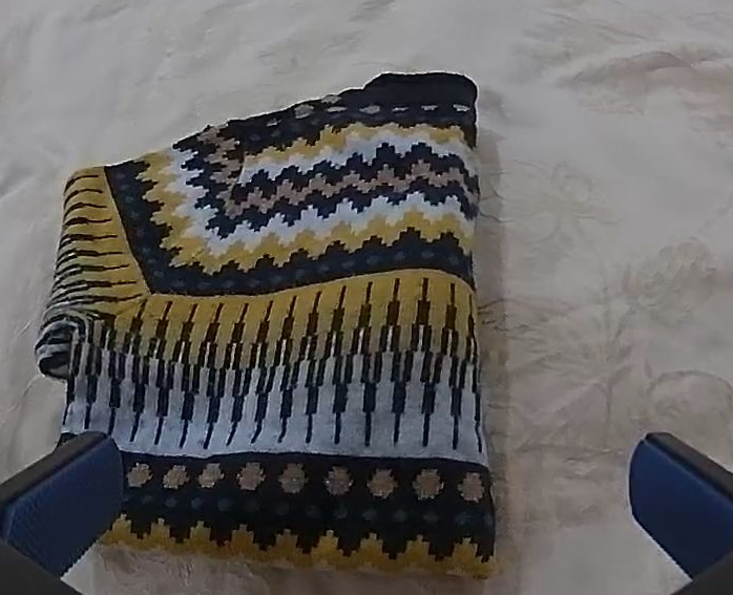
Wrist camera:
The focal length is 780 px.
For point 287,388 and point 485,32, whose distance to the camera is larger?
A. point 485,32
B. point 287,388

A.

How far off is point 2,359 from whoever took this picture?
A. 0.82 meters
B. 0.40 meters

B.

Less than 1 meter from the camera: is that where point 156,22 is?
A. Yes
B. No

A.

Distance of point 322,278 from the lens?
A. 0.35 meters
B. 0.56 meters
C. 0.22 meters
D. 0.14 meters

A.

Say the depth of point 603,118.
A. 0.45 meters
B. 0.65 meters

A.

